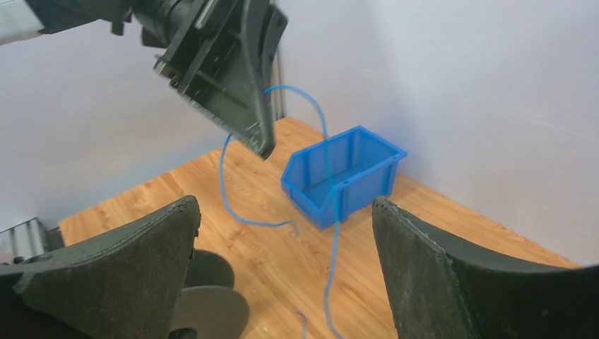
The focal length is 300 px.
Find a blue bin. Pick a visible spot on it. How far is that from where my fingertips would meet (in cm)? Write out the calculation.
Where the fingertips would meet: at (284, 204), depth ~ 14.9 cm
Blue bin: at (364, 157), depth ~ 77.1 cm
Forward = object depth - fingertip depth = 77.1 - 14.9 = 62.2 cm
Right of the fingertips ~ 18.0 cm
Down from the fingertips ~ -4.5 cm
Total distance = sqrt(forward**2 + right**2 + down**2) = sqrt(62.2**2 + 18.0**2 + (-4.5)**2) = 64.9 cm
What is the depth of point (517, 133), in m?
0.536
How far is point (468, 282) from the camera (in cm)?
6.4
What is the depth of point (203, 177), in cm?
80.1
